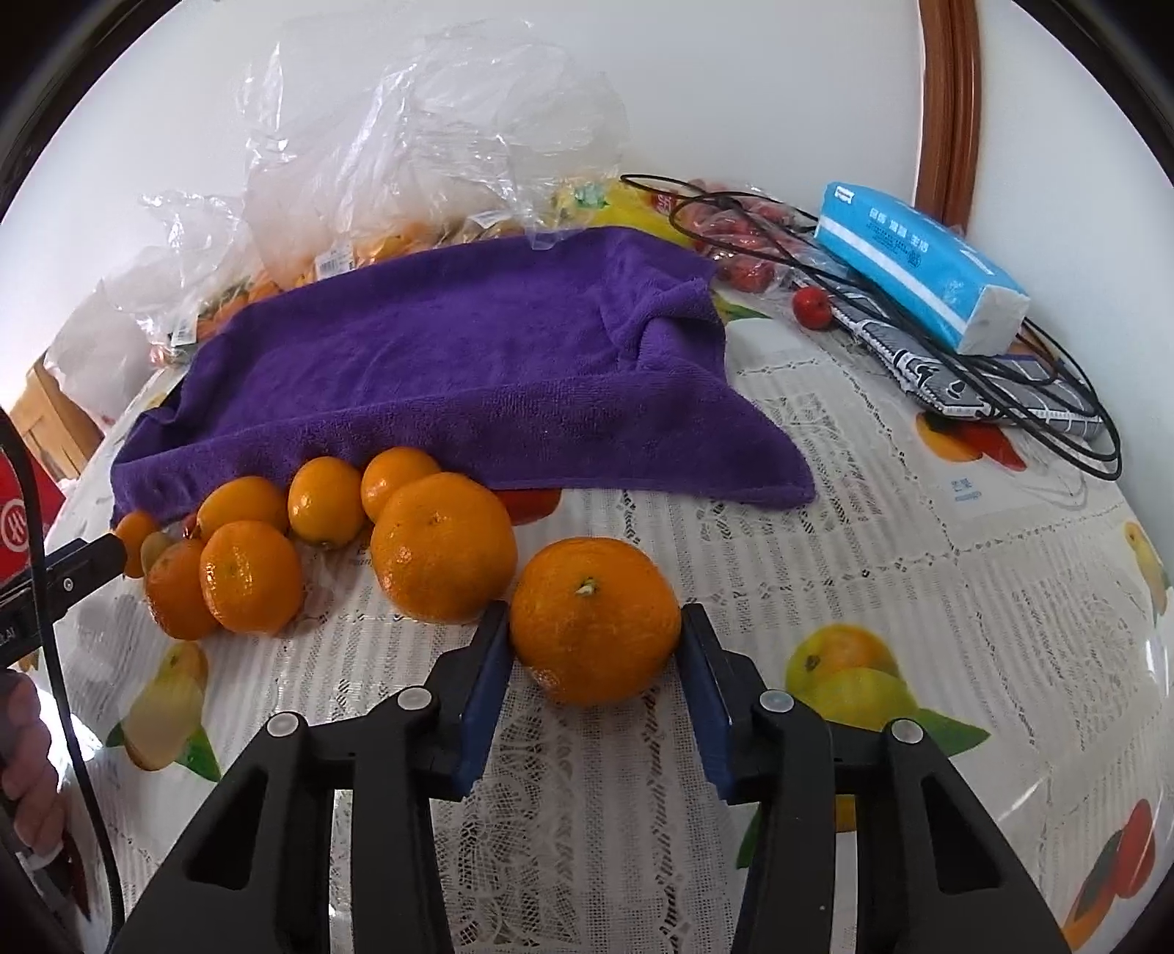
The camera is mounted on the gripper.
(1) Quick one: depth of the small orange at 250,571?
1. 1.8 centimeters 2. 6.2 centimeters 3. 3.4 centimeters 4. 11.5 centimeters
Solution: 4. 11.5 centimeters
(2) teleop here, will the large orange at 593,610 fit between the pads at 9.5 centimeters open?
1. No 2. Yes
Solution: 2. Yes
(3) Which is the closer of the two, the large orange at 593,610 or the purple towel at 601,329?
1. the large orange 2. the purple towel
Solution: 1. the large orange
